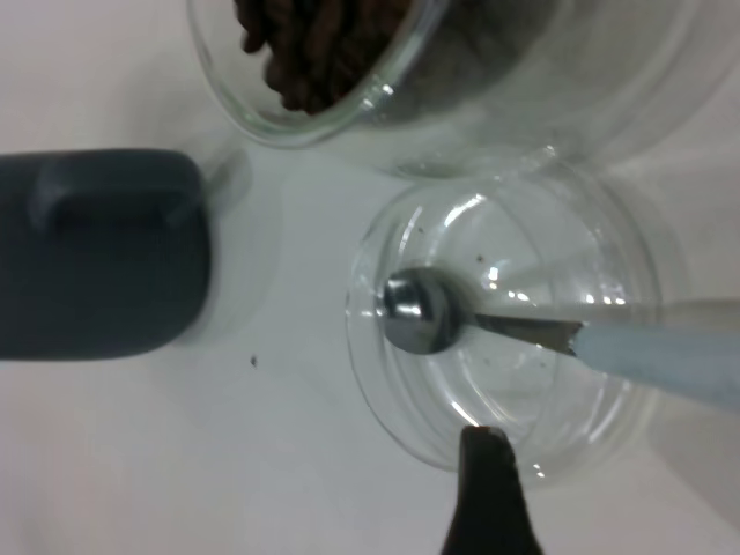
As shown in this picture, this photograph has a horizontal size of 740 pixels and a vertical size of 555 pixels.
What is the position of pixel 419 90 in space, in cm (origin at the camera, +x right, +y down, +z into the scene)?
(1.6, -5.6, 20.4)

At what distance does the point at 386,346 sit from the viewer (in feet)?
0.74

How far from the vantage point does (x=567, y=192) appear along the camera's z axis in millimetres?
172

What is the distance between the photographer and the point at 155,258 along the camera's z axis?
28.3 centimetres

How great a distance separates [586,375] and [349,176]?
10.4 cm

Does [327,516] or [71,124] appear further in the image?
[71,124]

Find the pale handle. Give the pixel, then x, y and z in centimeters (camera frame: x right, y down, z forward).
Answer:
(659, 353), at (6.5, 1.5, 15.5)

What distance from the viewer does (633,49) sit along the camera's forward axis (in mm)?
158

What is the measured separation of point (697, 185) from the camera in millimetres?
149

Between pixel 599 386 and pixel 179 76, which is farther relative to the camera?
pixel 179 76

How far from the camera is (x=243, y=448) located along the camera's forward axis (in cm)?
29.6

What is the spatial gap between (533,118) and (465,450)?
98 mm

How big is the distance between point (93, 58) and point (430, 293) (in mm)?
291

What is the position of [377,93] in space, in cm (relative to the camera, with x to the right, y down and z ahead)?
(0.2, -3.1, 11.4)

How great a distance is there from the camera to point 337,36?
131mm

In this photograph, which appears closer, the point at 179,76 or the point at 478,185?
the point at 478,185

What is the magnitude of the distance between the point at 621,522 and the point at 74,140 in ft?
1.24

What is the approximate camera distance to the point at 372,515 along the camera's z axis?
0.769 ft
